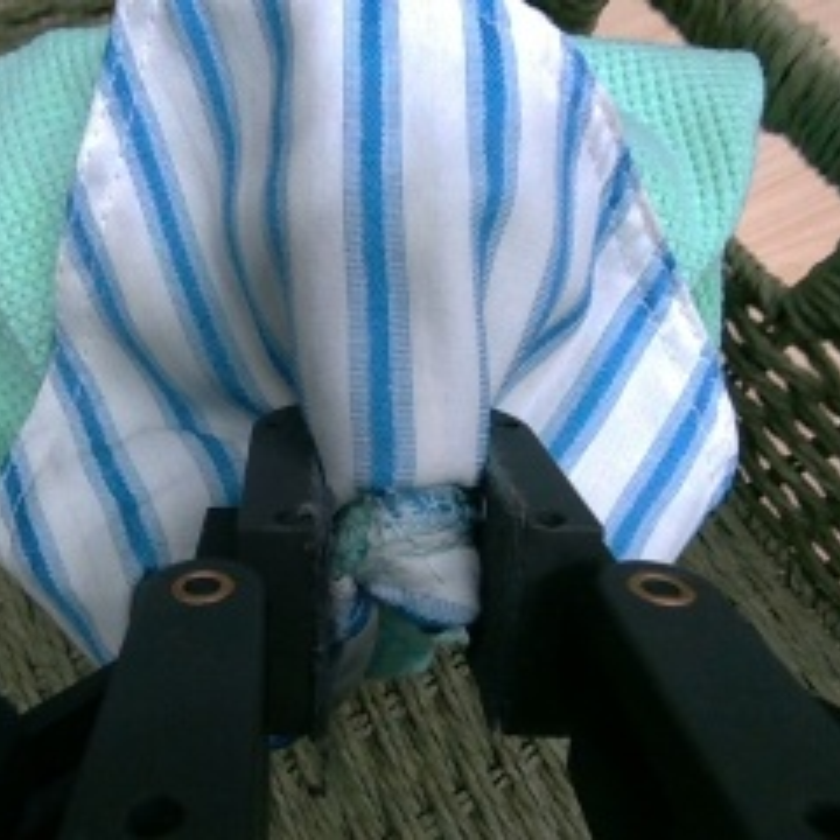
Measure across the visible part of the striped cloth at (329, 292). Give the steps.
Physical span: about 9.1 cm
Endpoints: (56, 341), (655, 234)
Apparent span = sqrt((655 - 56)^2 + (341 - 234)^2) = 608 px
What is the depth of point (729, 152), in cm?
12.5
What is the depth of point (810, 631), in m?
0.214
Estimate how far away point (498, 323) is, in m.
0.094
